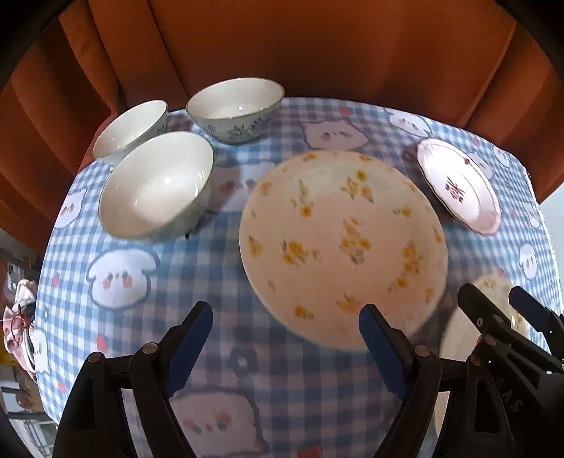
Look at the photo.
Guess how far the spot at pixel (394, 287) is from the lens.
Somewhere near 7.2 in.

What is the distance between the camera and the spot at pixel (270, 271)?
Somewhere near 6.7 in.

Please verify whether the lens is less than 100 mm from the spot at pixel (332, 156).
No

